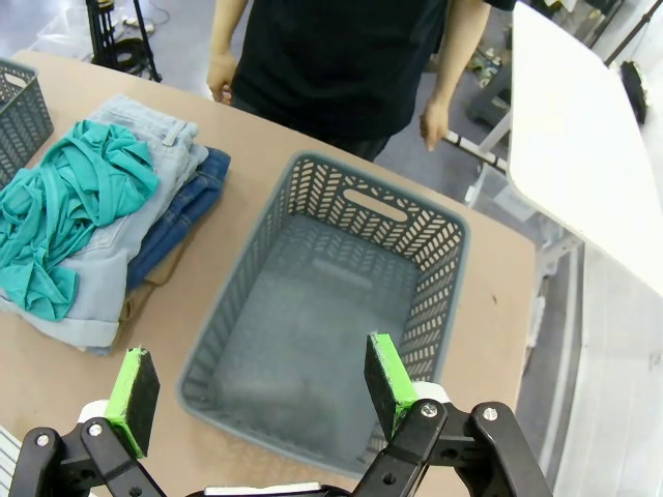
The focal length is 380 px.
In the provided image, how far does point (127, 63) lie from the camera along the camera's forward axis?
1665mm

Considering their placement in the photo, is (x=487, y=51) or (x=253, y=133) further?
(x=487, y=51)

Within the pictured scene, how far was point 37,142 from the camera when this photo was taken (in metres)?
0.463

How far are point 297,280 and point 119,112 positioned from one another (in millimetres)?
317

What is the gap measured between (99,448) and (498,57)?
10.443 feet

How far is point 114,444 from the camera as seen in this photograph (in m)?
0.069

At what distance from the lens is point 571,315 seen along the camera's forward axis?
161.1 centimetres

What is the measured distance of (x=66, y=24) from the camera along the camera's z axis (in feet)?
5.243

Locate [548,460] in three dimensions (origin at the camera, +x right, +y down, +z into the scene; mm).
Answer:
(953, 896, 1278)

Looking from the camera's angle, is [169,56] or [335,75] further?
[169,56]

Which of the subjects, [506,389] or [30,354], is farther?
[506,389]

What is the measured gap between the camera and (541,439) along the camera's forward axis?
134.3 centimetres

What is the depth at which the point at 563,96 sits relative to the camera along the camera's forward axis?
878 mm

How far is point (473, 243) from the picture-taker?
0.560 m

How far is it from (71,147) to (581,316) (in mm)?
2029

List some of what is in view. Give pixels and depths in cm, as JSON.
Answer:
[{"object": "darker denim shorts", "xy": [190, 212], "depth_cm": 44.2}]

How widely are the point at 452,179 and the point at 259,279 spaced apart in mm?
1563

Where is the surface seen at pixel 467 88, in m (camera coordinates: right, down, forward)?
(0.896, -1.102, 2.187)
